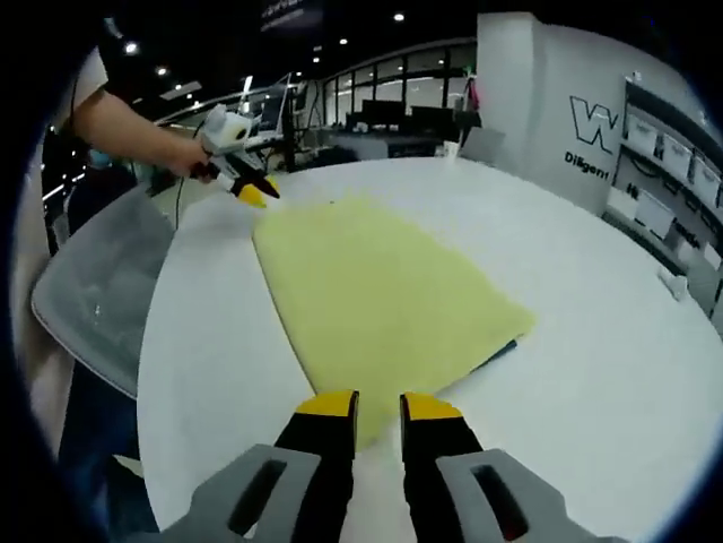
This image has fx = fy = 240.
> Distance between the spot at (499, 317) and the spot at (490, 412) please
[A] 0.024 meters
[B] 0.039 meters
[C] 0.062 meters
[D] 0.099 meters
D
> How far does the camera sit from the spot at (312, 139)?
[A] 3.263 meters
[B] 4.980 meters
B
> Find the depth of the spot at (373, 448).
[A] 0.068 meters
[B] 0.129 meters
B
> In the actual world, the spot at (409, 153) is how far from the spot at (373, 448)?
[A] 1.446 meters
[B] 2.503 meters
B
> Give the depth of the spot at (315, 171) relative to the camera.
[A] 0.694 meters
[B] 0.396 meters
A
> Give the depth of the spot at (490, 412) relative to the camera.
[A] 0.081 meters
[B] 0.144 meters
B
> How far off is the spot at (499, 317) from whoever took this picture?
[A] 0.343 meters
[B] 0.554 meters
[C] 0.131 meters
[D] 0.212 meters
D
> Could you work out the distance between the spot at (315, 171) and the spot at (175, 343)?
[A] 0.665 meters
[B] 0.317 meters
A
